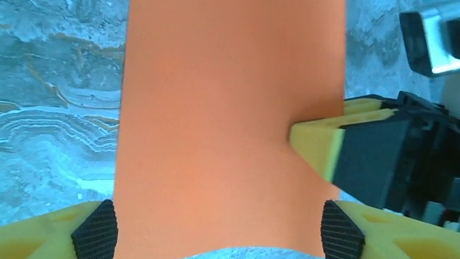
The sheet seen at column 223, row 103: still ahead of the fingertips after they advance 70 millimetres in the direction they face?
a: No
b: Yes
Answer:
b
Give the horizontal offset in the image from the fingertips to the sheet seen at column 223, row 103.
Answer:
3 millimetres to the right.
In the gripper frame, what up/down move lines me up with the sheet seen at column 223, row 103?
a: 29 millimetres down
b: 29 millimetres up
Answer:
a
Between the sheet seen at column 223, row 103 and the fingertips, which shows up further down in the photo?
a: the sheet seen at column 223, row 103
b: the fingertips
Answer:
b
